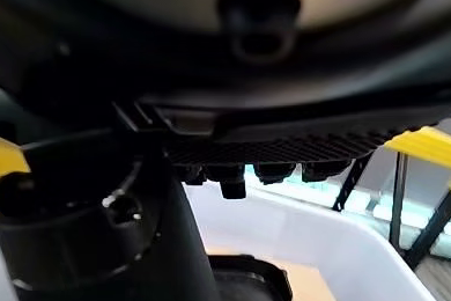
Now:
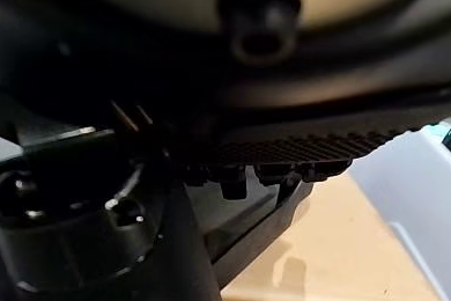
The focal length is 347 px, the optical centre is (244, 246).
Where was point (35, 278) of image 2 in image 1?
on the gripper
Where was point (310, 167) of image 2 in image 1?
on the gripper
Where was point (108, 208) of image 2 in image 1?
on the gripper
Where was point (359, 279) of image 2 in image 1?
out of view
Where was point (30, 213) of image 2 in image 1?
on the gripper
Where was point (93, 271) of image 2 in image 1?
on the gripper
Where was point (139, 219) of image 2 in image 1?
on the gripper
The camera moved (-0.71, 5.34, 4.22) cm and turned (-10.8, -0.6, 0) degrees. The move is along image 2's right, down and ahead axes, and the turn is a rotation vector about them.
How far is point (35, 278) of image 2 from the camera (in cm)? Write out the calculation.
Match in image 1: it moves with the camera, so can't triangulate
Depth by eye ≈ 5.5 cm
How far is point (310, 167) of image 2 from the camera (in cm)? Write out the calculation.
Match in image 1: it moves with the camera, so can't triangulate
Depth by eye ≈ 8.6 cm
